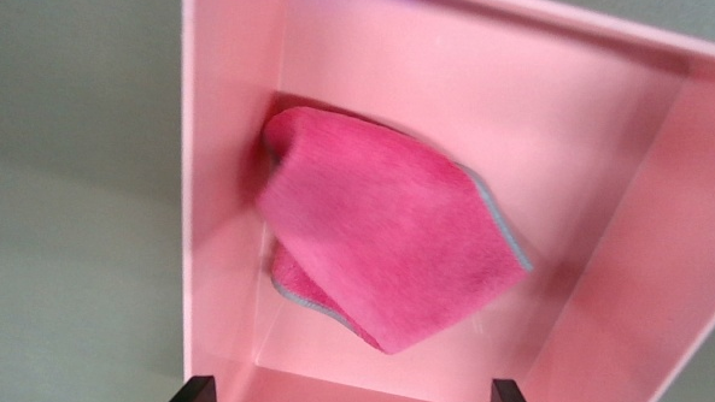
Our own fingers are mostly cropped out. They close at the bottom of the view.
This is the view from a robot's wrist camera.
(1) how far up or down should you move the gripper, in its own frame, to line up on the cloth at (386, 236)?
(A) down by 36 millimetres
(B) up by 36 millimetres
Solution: (B) up by 36 millimetres
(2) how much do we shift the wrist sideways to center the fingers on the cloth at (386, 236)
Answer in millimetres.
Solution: right by 10 millimetres
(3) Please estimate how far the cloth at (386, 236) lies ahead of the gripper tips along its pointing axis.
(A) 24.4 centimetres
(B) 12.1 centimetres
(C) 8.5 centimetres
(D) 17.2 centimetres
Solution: (B) 12.1 centimetres
